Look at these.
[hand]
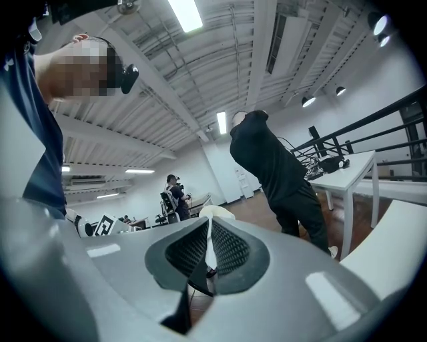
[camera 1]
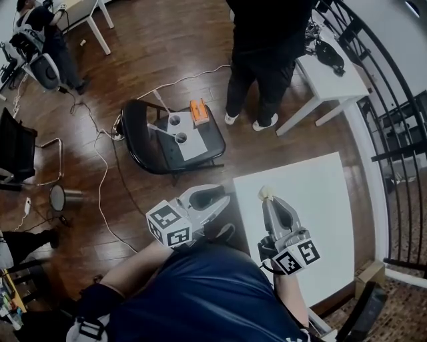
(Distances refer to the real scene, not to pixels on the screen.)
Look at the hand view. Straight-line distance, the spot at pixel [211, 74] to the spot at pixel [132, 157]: 346 centimetres.
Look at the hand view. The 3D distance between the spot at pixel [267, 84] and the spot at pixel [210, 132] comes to 259 centimetres.
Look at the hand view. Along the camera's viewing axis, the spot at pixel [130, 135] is 209 centimetres out.
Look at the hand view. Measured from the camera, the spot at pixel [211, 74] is 155 centimetres away.
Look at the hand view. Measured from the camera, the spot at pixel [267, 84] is 225 centimetres away.
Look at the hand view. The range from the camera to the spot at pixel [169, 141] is 333 centimetres.
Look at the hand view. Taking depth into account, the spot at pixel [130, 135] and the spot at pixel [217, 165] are 298 centimetres apart.
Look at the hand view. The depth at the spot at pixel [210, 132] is 395 centimetres.
